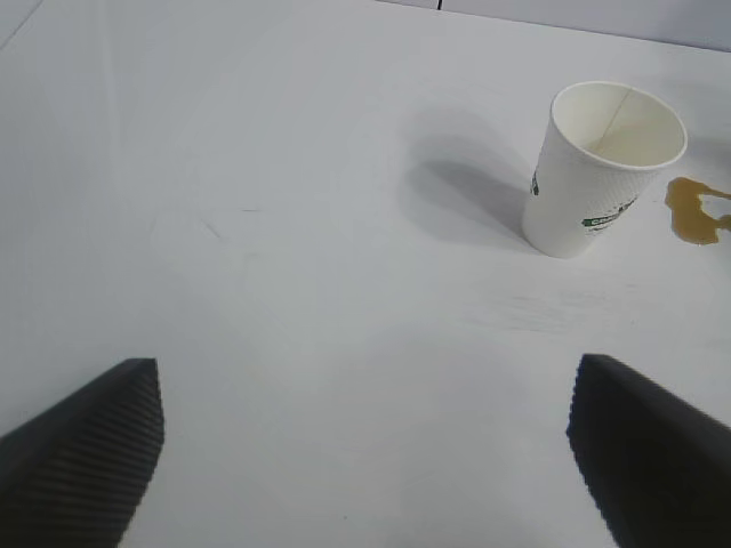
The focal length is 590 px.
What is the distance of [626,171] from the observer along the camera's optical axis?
37.4 cm

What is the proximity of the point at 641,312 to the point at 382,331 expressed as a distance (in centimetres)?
20.1

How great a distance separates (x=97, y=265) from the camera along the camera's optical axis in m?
0.431

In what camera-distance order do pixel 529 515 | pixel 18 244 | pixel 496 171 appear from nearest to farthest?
pixel 529 515
pixel 18 244
pixel 496 171

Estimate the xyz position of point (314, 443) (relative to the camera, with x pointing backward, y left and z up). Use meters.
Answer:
(-0.367, 0.036, -0.115)

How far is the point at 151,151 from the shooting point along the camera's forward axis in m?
0.508

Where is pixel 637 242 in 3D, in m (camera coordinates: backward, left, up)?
(-0.498, -0.222, 0.013)

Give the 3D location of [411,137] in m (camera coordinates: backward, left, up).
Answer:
(-0.555, -0.036, 0.114)

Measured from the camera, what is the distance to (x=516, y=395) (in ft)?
1.310

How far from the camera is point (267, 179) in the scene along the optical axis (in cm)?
50.1

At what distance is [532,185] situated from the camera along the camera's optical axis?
454 millimetres

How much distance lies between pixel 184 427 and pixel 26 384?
0.104 metres

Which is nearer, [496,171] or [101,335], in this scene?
[101,335]

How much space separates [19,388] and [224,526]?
158 millimetres

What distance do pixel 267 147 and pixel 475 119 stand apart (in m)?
0.207

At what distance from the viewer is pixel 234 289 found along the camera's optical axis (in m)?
0.430

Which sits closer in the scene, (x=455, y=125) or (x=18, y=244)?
(x=18, y=244)

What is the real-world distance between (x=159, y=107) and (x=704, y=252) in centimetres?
49.3

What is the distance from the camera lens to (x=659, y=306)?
0.458m

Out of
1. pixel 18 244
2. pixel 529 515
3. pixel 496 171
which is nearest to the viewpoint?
pixel 529 515

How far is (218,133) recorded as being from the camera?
531 mm

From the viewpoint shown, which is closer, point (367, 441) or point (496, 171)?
point (367, 441)

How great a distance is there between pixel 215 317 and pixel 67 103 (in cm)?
27.2
